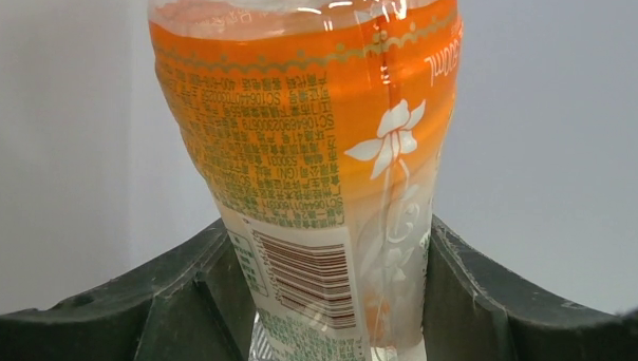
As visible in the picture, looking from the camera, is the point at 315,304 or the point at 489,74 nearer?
the point at 315,304

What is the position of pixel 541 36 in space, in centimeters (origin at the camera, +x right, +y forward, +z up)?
(20.7, 40.6, 13.4)

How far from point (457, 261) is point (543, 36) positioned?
39.0 centimetres

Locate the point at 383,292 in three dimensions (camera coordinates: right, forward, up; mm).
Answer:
(16, 109, -27)

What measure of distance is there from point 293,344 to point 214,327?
28mm

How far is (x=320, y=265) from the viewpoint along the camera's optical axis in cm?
10.1

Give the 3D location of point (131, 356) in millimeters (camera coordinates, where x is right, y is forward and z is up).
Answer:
(-26, 66, -24)

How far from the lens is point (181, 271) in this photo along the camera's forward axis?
0.093 metres

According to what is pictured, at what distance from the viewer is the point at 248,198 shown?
94mm

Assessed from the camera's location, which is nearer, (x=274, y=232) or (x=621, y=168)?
(x=274, y=232)

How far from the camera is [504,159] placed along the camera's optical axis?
490 millimetres

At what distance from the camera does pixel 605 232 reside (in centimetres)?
49.6

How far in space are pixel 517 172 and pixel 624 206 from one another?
0.385 ft

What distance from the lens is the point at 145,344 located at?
7.0 centimetres

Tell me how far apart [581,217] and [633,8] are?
232 mm

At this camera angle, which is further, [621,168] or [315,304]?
[621,168]

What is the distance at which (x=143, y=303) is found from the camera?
7.3 cm

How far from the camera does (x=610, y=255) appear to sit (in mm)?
514

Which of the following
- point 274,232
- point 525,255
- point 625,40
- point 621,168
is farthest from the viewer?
point 525,255

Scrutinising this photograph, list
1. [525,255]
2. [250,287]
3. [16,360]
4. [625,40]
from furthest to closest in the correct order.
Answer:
[525,255] → [625,40] → [250,287] → [16,360]

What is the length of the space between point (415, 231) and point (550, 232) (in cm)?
48.9

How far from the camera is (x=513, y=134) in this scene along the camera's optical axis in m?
0.468

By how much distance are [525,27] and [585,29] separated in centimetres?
5.2
